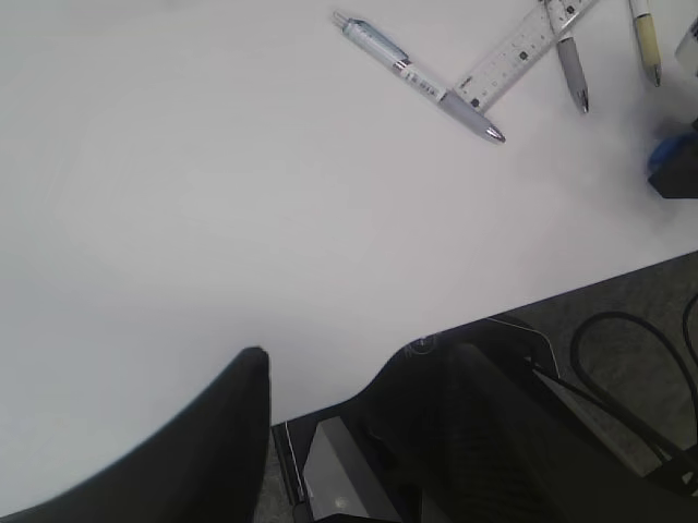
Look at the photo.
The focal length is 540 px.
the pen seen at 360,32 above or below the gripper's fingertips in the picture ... above
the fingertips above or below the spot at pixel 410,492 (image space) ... above
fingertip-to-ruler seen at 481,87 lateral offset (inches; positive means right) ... 4
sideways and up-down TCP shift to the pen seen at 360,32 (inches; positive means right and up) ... 0, 3
